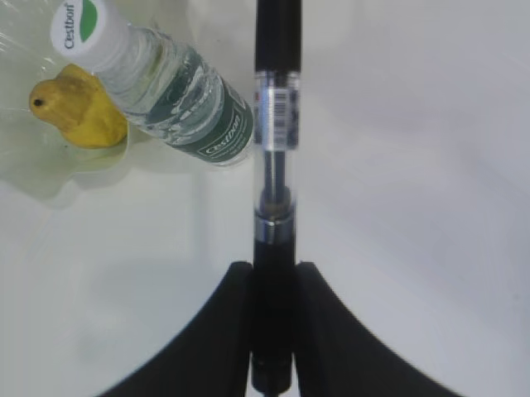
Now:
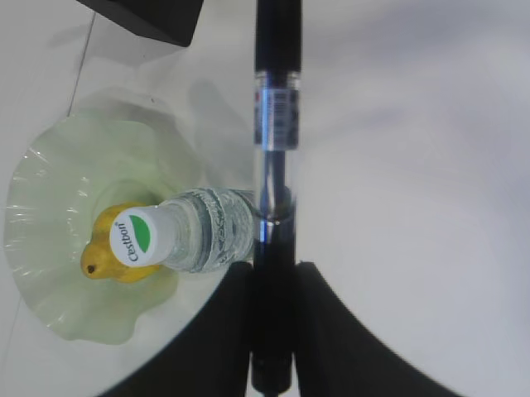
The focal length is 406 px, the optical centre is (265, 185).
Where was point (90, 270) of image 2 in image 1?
[37, 103]
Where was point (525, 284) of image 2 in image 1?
[480, 277]
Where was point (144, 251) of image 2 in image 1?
[83, 39]
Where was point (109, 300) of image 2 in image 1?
[51, 161]
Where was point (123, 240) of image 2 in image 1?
[66, 23]
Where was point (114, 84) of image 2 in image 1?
out of view
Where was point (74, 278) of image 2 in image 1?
[25, 128]
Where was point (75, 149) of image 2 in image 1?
out of view
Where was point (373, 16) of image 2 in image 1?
out of view
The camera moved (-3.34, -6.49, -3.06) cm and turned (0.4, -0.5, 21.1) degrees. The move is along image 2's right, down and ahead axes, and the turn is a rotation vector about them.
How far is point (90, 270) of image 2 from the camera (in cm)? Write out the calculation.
Match in image 1: (37, 103)
Lens distortion: small
With the camera's turn undone = (37, 103) rotated by (-0.4, 0.5, -21.1) degrees = (28, 193)
Parallax in y = 193 − 270 = -77 px
Pixels from centre = 193 − 185 = 8 px
Depth = (focal length × move down − pixels from centre × move ahead) / parallax = (406 × (-6.49) − 8 × (-3.06)) / (-77) = (-2634.94 − (-24.48)) / (-77) = -2610.46 / (-77) = 33.9 cm
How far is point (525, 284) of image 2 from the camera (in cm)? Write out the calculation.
Match in image 1: (480, 277)
Lens distortion: small
With the camera's turn undone = (480, 277) rotated by (-0.4, 0.5, -21.1) degrees = (504, 196)
Parallax in y = 196 − 284 = -88 px
Pixels from centre = 196 − 185 = 11 px
Depth = (focal length × move down − pixels from centre × move ahead) / parallax = (406 × (-6.49) − 11 × (-3.06)) / (-88) = (-2634.94 − (-33.66)) / (-88) = -2601.28 / (-88) = 29.6 cm
